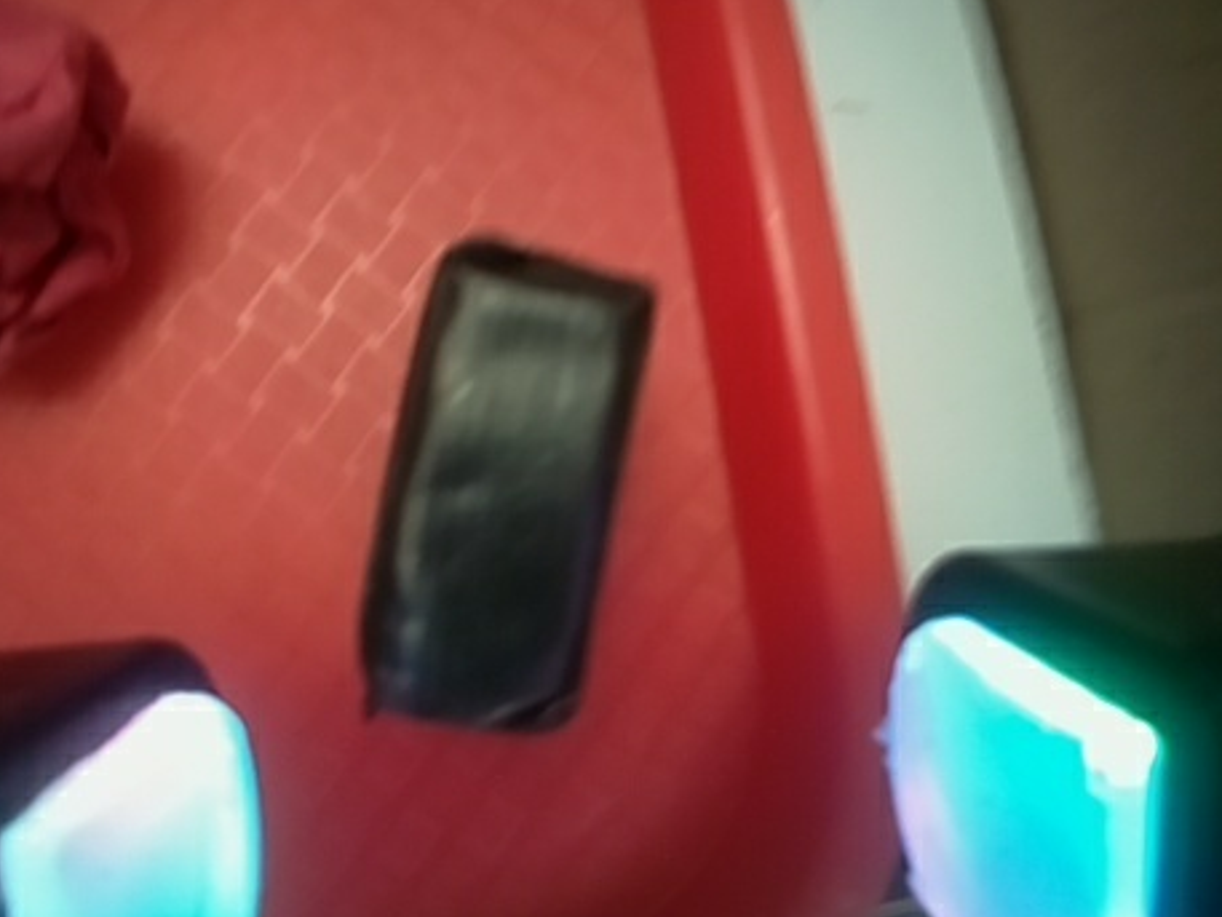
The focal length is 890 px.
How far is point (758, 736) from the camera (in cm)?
12.4
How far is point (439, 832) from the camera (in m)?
0.12
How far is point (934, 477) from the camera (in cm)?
13.3
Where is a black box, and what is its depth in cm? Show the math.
Pixel: (512, 487)
Edge pixels: (388, 467), (611, 511)
Size in the image = √((611 - 388)² + (511 - 467)²) = 227 px
Physical size ≈ 2.2 cm
Distance from the camera = focal length · physical size / size in the image = 890 · 2.2 / 227 = 8.6 cm
